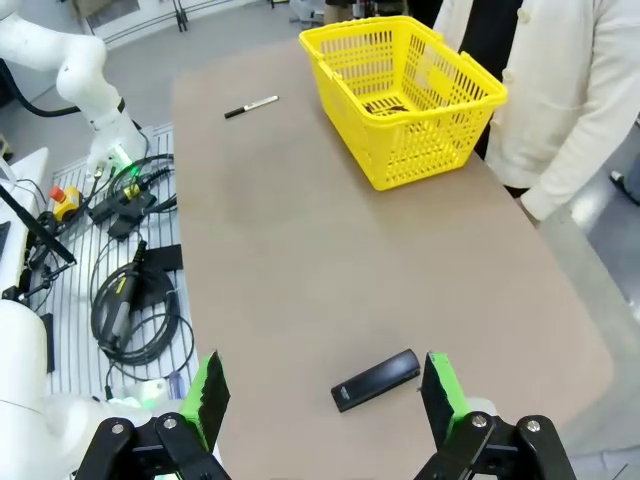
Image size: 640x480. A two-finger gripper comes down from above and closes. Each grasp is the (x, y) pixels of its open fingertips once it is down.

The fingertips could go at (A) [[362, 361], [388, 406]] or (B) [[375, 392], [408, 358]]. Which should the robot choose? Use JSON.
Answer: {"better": "A", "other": "finger_hits_object"}

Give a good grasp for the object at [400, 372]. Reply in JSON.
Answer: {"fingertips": [[366, 365], [385, 402]]}

